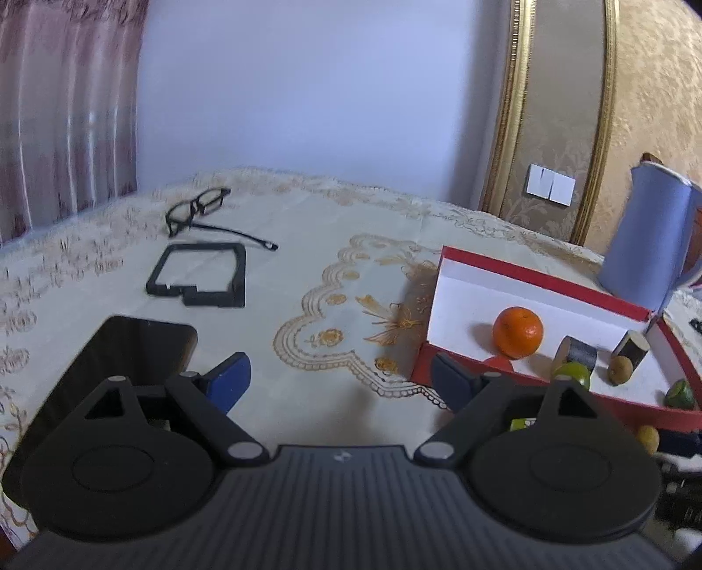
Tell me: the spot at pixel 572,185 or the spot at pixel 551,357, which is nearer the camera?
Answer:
the spot at pixel 551,357
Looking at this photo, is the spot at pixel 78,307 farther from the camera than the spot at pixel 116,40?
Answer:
no
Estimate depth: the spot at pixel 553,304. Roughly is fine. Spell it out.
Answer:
thirty-two centimetres
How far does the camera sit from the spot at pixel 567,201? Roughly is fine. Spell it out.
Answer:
eighty-two centimetres
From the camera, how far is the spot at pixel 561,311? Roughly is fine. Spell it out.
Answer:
thirty-one centimetres
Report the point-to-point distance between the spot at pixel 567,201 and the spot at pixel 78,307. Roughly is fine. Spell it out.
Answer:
one hundred fourteen centimetres
